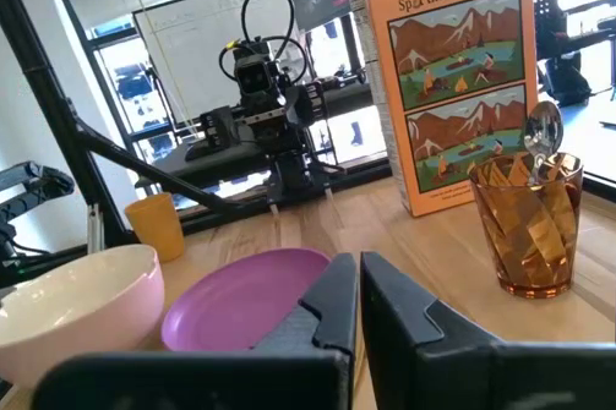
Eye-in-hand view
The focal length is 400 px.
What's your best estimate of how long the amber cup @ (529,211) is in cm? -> 13.0 cm.
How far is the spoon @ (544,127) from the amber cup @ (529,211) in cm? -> 8.5 cm.
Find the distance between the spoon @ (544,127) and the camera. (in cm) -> 34.7 cm.
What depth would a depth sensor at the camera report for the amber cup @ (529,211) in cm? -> 31.5 cm.
